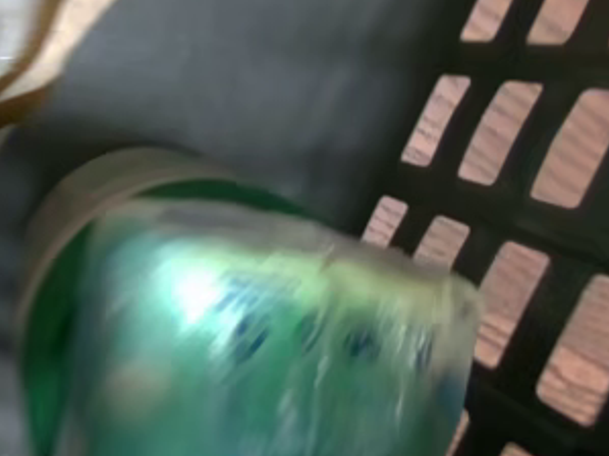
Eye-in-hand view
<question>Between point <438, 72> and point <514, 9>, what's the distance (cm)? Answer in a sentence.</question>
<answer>I'd say 2.5 cm.</answer>
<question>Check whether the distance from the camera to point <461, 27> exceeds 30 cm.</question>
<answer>no</answer>
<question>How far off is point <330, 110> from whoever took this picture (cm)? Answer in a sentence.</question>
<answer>Point <330, 110> sits about 19.3 cm away.</answer>
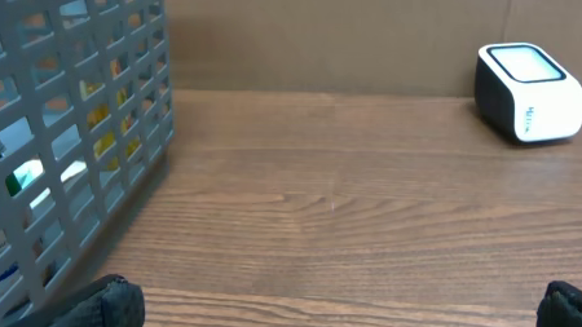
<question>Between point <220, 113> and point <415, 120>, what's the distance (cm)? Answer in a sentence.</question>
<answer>I'd say 26.2 cm.</answer>
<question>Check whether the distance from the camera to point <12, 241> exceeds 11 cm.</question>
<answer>yes</answer>
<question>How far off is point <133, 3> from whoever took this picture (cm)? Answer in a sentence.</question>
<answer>Point <133, 3> sits about 32.7 cm away.</answer>
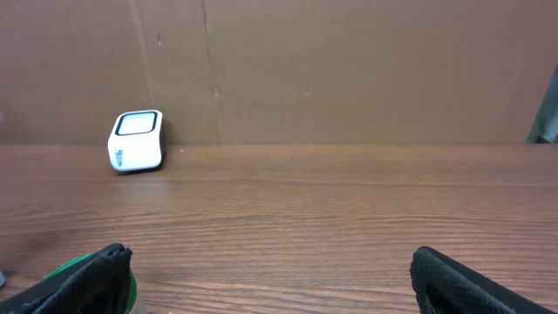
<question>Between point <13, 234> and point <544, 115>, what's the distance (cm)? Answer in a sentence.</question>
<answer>I'd say 95.8 cm.</answer>
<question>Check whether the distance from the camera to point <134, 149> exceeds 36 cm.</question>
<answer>yes</answer>
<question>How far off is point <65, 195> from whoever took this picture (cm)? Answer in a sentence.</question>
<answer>Point <65, 195> sits about 47.3 cm away.</answer>
